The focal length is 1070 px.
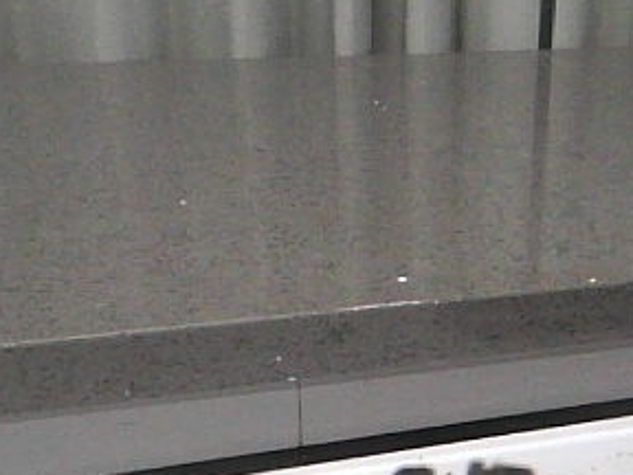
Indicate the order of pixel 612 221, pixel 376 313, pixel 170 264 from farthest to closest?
pixel 612 221, pixel 170 264, pixel 376 313

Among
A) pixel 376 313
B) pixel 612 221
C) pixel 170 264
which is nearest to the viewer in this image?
pixel 376 313

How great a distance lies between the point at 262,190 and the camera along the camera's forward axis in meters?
0.767

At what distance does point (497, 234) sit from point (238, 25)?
0.567 metres

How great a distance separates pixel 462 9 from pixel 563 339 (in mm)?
691

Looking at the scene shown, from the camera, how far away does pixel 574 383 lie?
25.06 inches

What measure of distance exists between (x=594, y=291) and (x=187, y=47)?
2.306 ft

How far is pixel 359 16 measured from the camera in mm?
1188

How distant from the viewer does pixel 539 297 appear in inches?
23.47

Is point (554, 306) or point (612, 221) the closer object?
point (554, 306)

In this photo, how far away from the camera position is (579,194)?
29.30 inches

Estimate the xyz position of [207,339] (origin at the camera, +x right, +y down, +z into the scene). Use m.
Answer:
(-0.056, 0.053, 0.572)

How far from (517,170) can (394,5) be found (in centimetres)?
45.7

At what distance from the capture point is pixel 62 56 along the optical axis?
3.841 feet

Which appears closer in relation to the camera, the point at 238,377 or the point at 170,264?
the point at 238,377

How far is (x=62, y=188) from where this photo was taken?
780mm

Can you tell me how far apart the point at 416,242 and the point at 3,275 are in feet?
0.777

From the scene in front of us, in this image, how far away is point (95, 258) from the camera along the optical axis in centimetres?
65.9

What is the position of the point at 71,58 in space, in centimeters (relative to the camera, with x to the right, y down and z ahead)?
(-24.6, -18.1, 116.8)

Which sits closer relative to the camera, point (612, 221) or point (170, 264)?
point (170, 264)

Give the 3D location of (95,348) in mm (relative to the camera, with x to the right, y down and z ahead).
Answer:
(-110, 57, 564)

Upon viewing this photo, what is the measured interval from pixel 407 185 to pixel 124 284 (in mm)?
237

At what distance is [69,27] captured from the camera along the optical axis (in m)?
1.156
